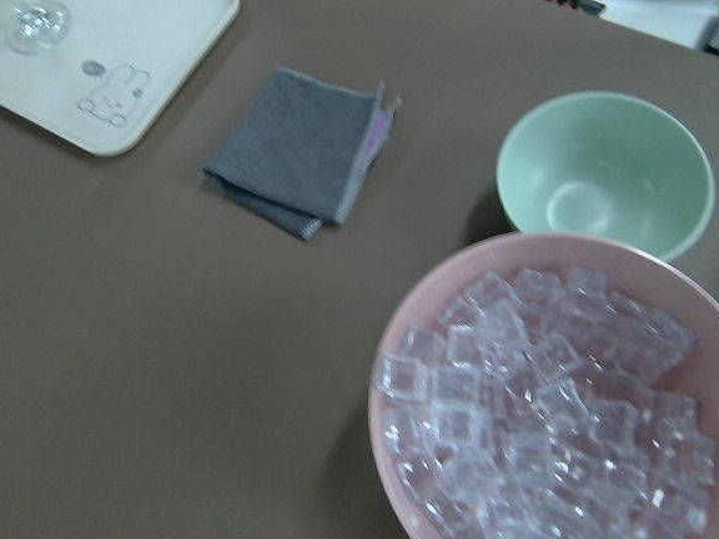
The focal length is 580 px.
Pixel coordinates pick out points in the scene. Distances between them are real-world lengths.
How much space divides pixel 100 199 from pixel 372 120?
0.845ft

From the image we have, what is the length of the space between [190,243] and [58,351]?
0.14m

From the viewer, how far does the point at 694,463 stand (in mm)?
329

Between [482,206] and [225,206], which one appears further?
[225,206]

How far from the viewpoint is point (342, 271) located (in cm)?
45.8

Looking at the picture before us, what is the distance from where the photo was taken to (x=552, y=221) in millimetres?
456

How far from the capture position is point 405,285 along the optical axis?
1.461 feet

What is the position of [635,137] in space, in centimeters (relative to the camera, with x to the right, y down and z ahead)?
(21.2, -10.1, 44.6)

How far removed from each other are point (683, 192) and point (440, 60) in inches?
9.31

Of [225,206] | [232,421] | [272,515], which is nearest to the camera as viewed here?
[272,515]

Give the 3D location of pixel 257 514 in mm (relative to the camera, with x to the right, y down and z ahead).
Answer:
(-69, 166, 390)

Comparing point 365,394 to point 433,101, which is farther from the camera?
point 433,101

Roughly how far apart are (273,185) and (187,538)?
277mm

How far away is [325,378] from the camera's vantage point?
1.393 ft

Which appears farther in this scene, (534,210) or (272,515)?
(534,210)

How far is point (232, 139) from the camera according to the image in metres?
0.53

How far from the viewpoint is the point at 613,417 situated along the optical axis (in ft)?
1.15

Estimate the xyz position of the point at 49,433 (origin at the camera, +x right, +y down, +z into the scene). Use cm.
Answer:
(-23.8, 12.6, 43.9)

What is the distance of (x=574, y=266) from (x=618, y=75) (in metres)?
0.23

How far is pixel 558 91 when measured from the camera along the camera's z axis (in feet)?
1.64

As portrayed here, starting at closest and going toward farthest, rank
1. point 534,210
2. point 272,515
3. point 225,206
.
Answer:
1. point 272,515
2. point 534,210
3. point 225,206

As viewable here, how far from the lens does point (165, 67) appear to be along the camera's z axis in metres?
0.58

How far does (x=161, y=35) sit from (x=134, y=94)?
0.256 ft
